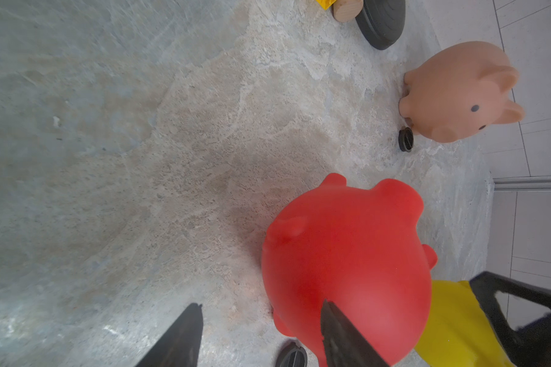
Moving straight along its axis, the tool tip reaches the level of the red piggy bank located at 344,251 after 1.9 cm.
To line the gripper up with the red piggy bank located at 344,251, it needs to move 4.2 cm to the right.
